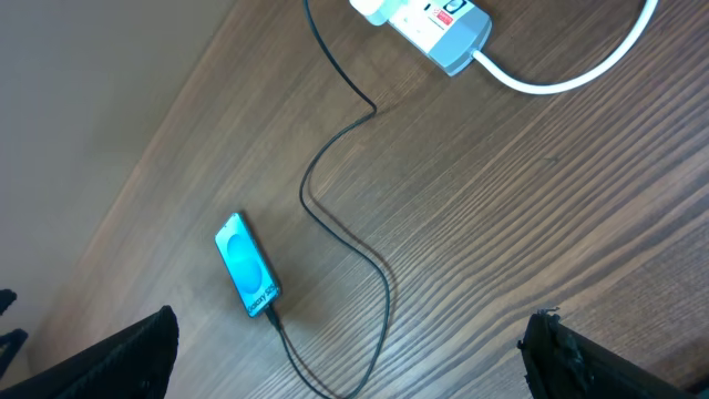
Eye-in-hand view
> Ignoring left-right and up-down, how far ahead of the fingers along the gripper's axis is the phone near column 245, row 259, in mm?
358 millimeters
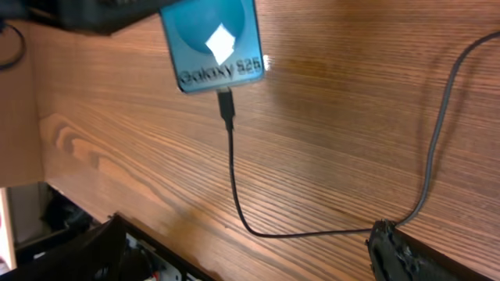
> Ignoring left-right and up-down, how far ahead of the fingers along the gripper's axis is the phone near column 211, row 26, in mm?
124 millimeters
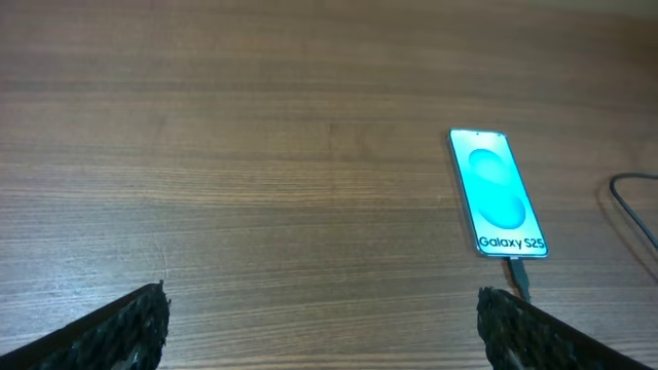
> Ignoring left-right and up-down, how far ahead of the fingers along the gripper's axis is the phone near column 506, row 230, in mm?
192 millimeters
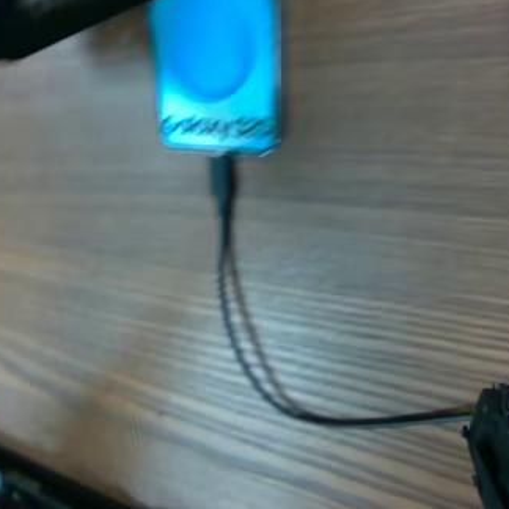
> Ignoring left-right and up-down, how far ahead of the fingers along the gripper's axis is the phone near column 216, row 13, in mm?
183 millimeters
